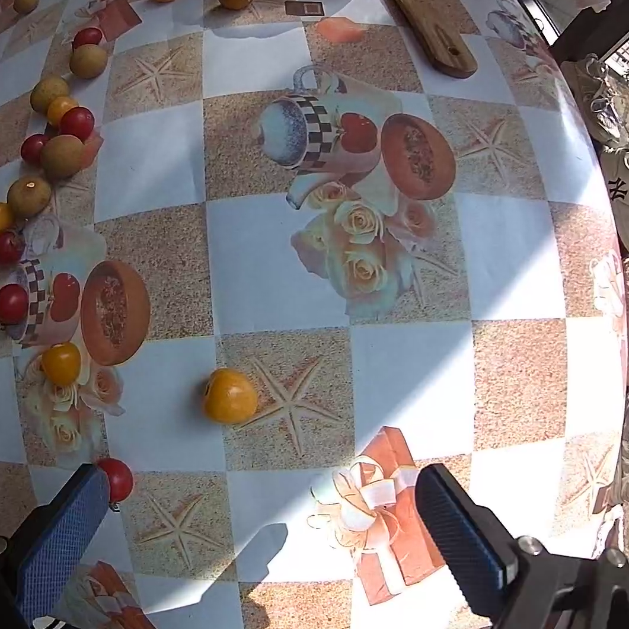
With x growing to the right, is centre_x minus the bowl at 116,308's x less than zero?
No.
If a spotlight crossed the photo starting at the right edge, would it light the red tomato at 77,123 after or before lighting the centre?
After.
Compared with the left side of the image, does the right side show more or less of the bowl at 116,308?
Less.
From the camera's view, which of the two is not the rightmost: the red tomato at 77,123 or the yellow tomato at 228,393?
The red tomato.
